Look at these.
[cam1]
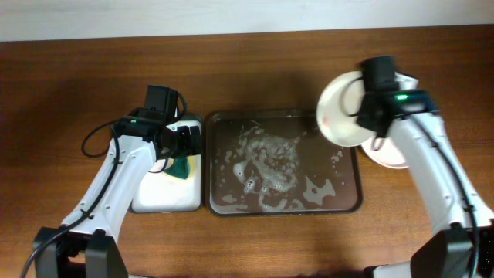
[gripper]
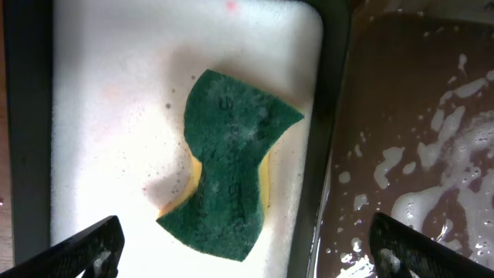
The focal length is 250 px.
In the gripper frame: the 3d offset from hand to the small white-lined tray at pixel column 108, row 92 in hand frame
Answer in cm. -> 9.7 centimeters left / 2.5 centimeters up / 10.1 centimeters forward
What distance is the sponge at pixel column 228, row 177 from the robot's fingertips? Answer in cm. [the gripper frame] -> 7.3 centimeters
